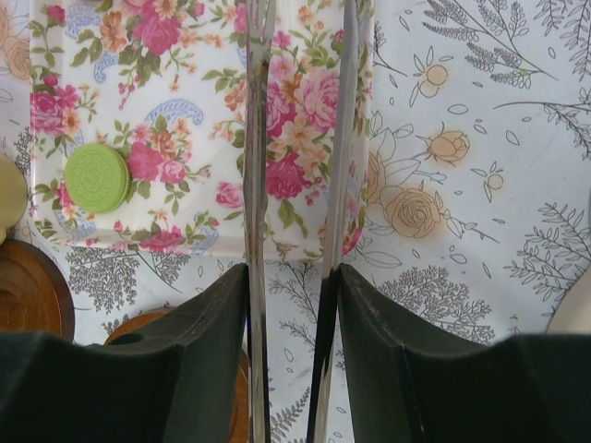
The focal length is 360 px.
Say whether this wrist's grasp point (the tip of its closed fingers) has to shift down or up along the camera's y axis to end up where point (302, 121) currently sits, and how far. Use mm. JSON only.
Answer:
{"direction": "up", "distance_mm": 78}

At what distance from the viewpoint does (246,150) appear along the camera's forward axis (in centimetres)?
19.2

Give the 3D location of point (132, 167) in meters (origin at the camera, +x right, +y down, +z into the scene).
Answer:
(-0.104, -0.037, 0.230)

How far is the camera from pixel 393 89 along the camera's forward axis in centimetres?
19.6

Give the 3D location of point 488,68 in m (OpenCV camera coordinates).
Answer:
(0.099, -0.081, 0.185)

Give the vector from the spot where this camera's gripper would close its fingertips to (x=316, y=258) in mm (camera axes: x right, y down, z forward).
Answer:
(13, 0, 60)

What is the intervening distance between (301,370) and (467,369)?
0.614ft

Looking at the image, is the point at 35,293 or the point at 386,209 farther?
the point at 35,293

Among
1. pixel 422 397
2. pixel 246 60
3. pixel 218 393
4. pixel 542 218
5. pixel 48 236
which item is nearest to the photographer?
pixel 422 397

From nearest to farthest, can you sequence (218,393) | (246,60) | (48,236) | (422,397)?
1. (422,397)
2. (218,393)
3. (246,60)
4. (48,236)

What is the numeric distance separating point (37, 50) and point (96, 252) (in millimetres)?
134

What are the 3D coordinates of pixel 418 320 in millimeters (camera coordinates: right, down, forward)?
(30, 23, 89)

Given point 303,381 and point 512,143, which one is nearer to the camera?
point 512,143

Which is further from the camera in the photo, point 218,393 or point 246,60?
point 246,60

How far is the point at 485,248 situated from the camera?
19.0 cm

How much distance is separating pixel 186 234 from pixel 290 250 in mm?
66

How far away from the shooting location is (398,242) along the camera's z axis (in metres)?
0.20

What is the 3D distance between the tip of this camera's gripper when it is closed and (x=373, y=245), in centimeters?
7.0

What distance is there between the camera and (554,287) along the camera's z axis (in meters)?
0.18

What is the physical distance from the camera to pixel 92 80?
23.4 centimetres

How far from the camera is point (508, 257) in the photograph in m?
0.19

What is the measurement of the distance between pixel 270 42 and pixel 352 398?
18.4cm

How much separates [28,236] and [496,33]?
0.32 metres

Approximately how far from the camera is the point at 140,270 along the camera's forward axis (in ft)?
0.78

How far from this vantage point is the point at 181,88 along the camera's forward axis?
0.721 feet

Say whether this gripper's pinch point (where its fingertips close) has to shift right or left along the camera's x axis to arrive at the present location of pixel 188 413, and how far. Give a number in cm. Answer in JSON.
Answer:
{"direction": "left", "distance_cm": 1.9}

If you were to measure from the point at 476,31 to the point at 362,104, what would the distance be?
7.0 cm
